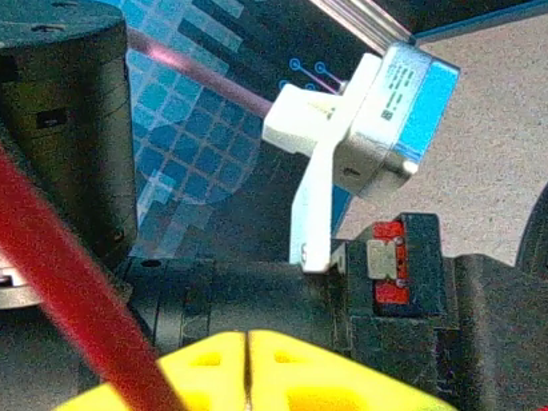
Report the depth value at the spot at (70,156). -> 4.1 inches
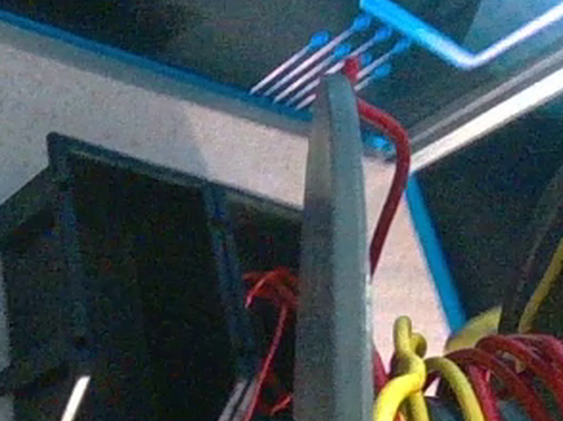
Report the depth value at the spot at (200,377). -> 18.4 inches
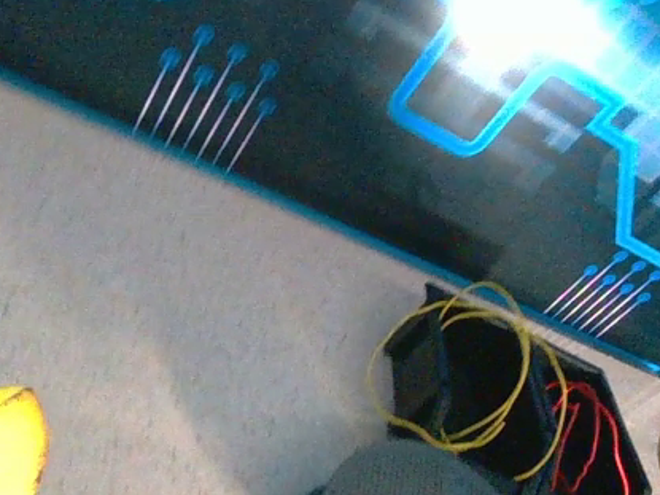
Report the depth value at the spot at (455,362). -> 26.3 inches
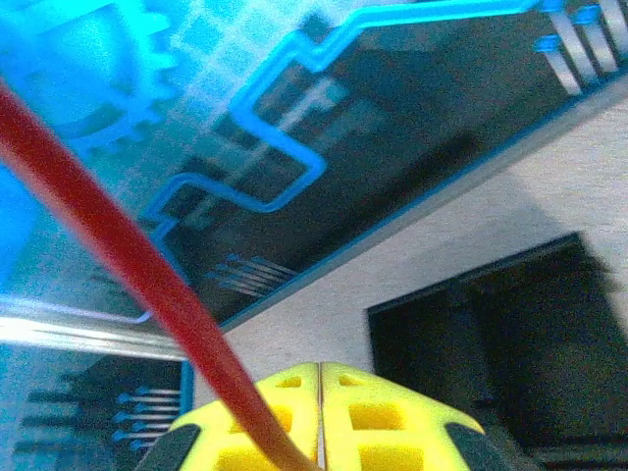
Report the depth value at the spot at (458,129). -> 18.6 inches
